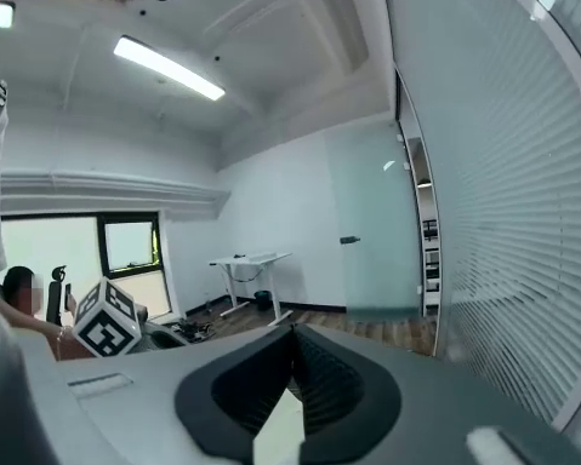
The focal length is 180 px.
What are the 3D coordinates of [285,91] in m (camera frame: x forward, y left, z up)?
(2.487, 0.089, 2.216)

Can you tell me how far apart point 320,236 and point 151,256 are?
2.702 metres

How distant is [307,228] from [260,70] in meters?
2.278

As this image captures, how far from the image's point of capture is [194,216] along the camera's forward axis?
119.18 inches

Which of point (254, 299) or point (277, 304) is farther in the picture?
point (254, 299)

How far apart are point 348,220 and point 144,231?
3046 millimetres

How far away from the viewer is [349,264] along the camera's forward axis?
208.1 centimetres

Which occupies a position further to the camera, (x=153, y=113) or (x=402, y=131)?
(x=153, y=113)

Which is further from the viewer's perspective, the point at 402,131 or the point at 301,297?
the point at 301,297

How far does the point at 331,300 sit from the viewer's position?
231.4 centimetres

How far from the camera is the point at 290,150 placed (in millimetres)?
2452

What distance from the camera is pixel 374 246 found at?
1.942m

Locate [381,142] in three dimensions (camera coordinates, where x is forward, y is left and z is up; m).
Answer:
(1.809, -1.007, 1.016)

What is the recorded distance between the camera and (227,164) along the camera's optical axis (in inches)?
122.80

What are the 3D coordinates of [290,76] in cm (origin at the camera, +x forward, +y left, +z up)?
(222.1, 1.5, 226.8)

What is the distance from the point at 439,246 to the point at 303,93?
266.2cm

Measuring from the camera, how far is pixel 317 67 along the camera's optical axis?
206.8 centimetres

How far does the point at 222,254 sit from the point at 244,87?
2.794 m

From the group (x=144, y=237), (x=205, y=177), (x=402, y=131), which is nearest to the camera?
(x=402, y=131)

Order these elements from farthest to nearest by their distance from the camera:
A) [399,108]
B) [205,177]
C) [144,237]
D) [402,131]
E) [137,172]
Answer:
[205,177], [144,237], [137,172], [402,131], [399,108]

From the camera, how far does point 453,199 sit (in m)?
0.705

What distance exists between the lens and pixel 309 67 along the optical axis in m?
2.066

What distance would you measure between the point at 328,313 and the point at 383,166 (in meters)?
1.973
